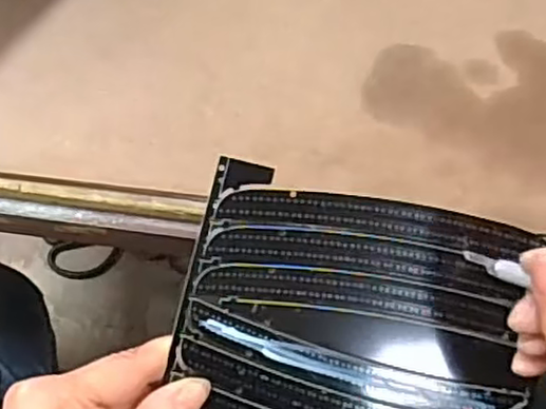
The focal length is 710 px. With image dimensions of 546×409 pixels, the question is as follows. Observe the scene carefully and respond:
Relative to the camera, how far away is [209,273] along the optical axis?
29.5 cm

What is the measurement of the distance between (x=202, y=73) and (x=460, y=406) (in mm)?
185

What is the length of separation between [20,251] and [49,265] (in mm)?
37

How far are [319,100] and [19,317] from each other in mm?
304

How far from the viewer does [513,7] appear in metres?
0.37

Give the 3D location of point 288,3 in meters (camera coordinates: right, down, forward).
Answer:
(0.007, -0.101, 0.354)

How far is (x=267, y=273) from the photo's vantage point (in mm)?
302

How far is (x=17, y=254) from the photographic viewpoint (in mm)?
795

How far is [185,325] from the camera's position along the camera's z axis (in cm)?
29.7

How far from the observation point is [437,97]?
0.35 metres

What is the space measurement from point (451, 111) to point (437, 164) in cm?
2.9

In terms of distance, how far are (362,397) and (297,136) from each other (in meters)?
0.12

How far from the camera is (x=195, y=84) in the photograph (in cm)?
33.1

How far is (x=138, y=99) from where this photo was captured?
324 mm

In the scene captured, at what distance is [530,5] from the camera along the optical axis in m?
0.38

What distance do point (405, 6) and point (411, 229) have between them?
4.74 inches

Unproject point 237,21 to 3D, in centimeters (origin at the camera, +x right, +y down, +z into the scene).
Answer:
(-1.8, -9.0, 34.6)

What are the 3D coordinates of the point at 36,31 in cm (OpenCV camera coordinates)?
(-11.6, -8.5, 32.9)
